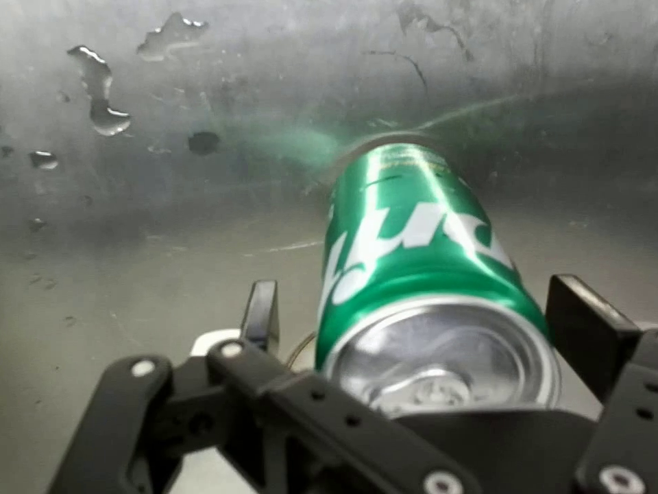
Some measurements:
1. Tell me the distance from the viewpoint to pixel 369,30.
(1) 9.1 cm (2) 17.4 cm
(2)
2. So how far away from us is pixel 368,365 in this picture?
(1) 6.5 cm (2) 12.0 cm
(2)
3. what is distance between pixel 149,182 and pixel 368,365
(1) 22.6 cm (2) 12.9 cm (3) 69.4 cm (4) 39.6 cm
(2)
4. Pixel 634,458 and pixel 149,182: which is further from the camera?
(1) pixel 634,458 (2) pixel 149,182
(2)
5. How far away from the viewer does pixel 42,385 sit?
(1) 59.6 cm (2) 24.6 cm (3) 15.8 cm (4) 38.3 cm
(2)
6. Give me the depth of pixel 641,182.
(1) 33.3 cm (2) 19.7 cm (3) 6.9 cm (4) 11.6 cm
(2)
